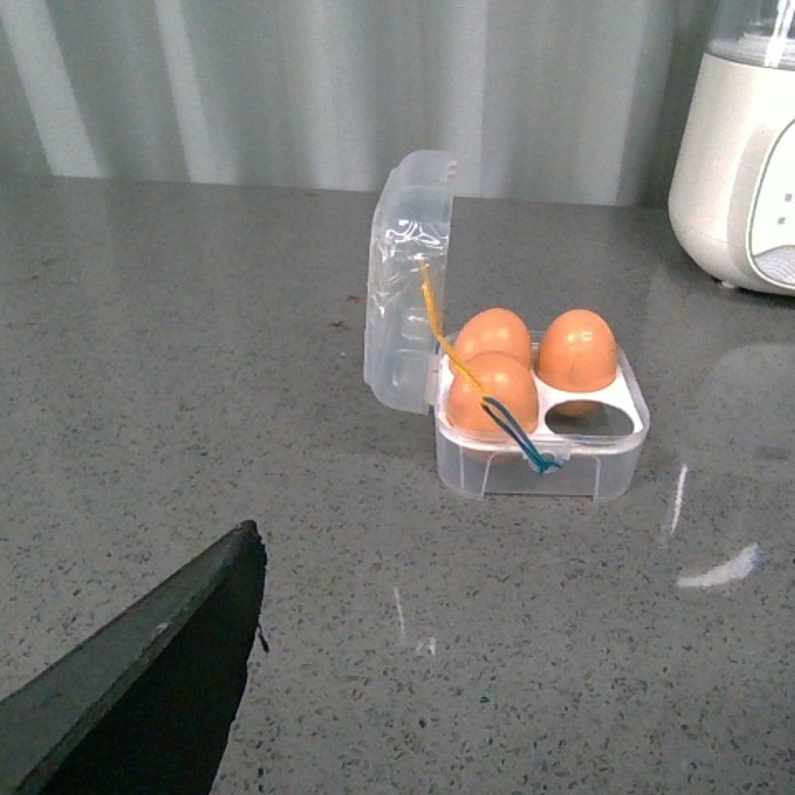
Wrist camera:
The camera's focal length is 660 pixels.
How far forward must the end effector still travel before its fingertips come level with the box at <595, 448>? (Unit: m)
The forward distance from the fingertips along the approach axis to the box at <595, 448> is 0.164 m.

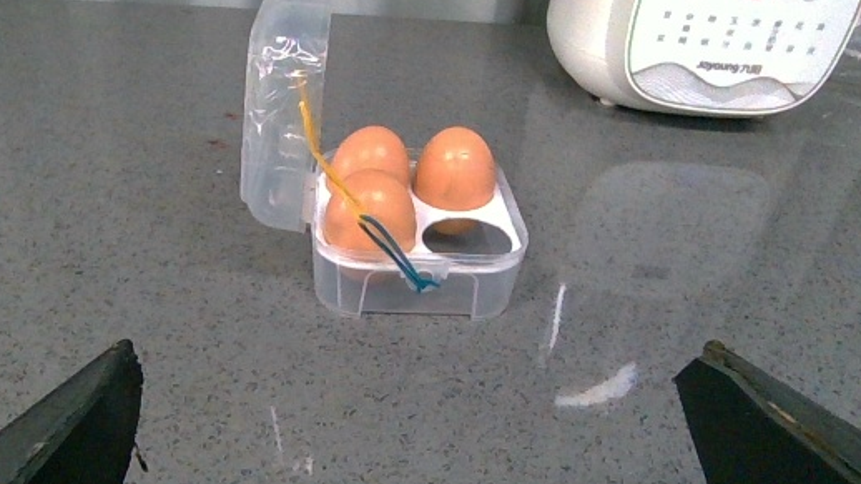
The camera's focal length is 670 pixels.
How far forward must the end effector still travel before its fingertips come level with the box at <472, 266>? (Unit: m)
The forward distance from the fingertips along the approach axis to the box at <472, 266> is 0.164 m.

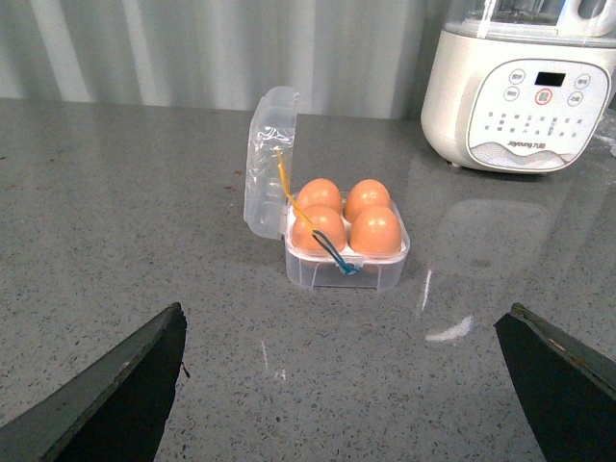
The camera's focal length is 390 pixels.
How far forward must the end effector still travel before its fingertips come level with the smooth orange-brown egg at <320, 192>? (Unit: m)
The forward distance from the fingertips along the approach axis to the smooth orange-brown egg at <320, 192> is 0.222 m.

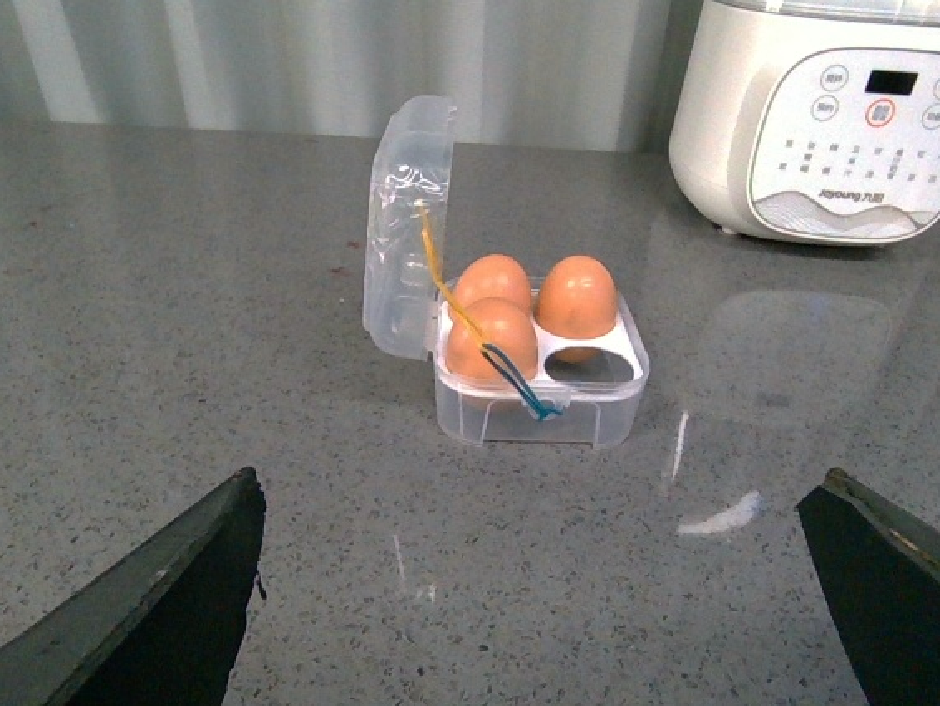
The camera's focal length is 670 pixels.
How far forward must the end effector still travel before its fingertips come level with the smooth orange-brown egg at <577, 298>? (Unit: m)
The forward distance from the fingertips along the approach axis to the smooth orange-brown egg at <577, 298> is 0.215 m.

